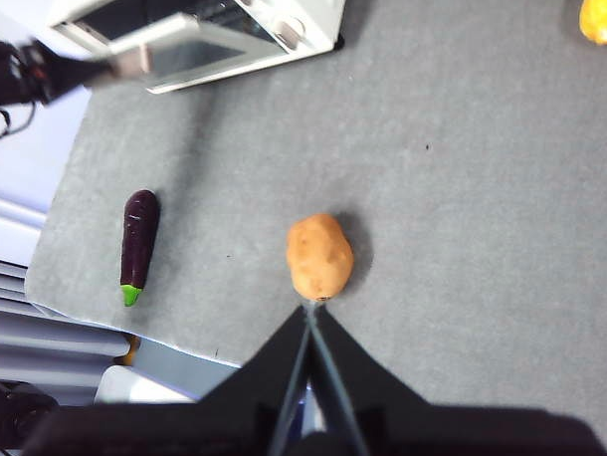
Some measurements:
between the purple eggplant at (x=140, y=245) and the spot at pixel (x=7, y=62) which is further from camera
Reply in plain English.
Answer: The purple eggplant at (x=140, y=245) is the more distant one.
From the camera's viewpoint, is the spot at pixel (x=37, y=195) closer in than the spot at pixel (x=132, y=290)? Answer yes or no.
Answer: no
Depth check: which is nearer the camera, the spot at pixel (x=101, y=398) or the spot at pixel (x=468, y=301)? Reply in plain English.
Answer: The spot at pixel (x=468, y=301) is nearer the lens.
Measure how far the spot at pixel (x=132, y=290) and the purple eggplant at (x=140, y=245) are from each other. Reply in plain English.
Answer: The distance is about 64 mm.
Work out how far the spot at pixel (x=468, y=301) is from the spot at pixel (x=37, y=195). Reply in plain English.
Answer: Around 1469 mm, point to point.
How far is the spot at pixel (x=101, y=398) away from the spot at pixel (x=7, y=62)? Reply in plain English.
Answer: Best guess: 433 mm.
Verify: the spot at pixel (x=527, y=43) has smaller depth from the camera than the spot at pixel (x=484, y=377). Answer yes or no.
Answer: no
